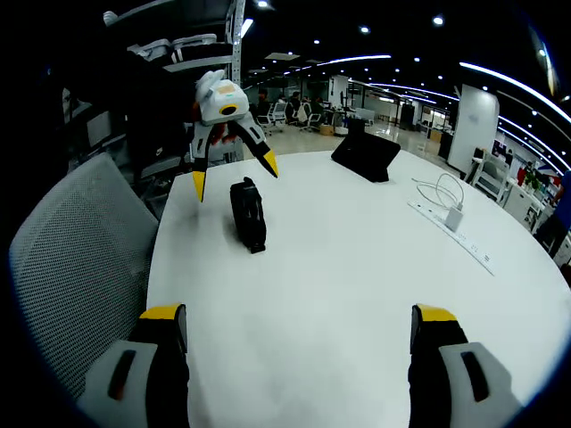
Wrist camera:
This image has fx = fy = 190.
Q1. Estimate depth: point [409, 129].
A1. It's 507.0 cm away.

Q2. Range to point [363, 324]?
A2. 19.2 cm, roughly.

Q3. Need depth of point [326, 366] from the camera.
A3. I'd estimate 15.2 cm.

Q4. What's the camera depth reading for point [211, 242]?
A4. Approximately 30.8 cm.

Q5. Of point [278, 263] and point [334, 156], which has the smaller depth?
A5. Point [278, 263], I think.

